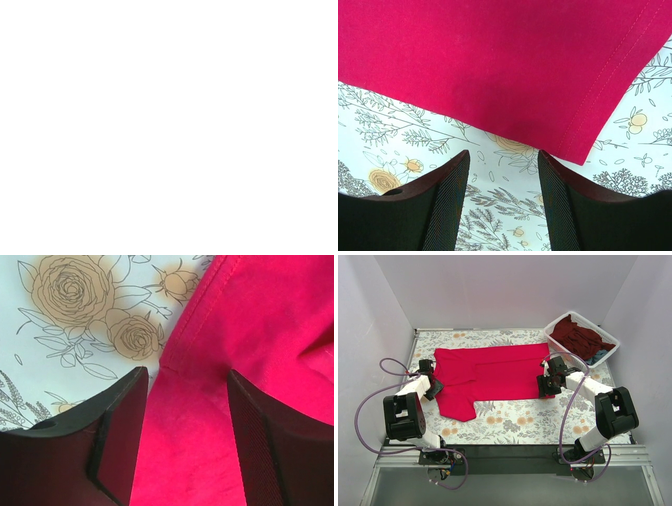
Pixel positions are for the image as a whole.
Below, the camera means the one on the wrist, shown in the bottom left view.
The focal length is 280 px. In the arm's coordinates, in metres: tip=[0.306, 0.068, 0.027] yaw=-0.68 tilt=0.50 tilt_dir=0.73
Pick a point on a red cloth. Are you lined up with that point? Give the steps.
Red cloth: pixel (306, 276)
Going straight down, the gripper lands at: (183, 366)
Offset right in the picture ~ 0.063 m
Offset up in the picture ~ 0.051 m
Picture right, in the arm's axes = (cos(yaw), sin(yaw)) = (cos(-0.68), sin(-0.68)) = (0.778, -0.629)
Picture up, in the arm's axes = (-sin(yaw), cos(yaw)) = (0.629, 0.778)
Move = offset right * picture right + offset up * picture up = 0.063 * (0.778, -0.629) + 0.051 * (0.629, 0.778) = (0.081, 0.000) m
Goal = tip + move = (0.306, 0.068) + (0.081, 0.000) = (0.387, 0.068) m
Distance to move = sqrt(0.081**2 + 0.000**2) = 0.081 m
Lined up (within 0.02 m)? 0.081 >= 0.02, so no
